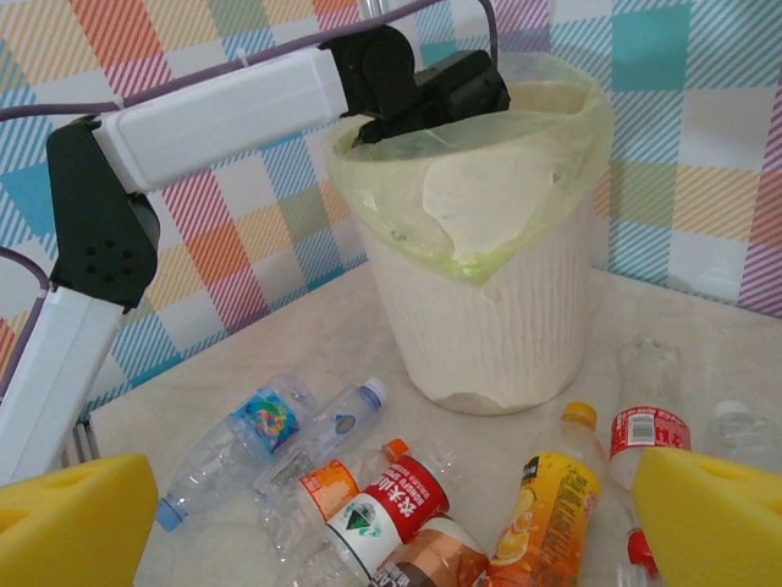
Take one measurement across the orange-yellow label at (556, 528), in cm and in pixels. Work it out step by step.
Real size ≈ 5.5 cm
Edge pixels: (511, 517), (585, 535)
Size in pixels = √((585 - 511)² + (535 - 517)²) = 76 px
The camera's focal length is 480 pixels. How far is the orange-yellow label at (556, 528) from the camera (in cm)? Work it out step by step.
Distance from the camera = focal length · real size / size in pixels = 480 · 5.5 / 76 = 34.7 cm
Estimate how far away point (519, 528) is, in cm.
35.3
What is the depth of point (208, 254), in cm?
80.4
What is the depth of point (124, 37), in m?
0.648
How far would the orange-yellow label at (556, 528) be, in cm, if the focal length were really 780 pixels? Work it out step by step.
Distance from the camera = focal length · real size / size in pixels = 780 · 5.5 / 76 = 56.4 cm
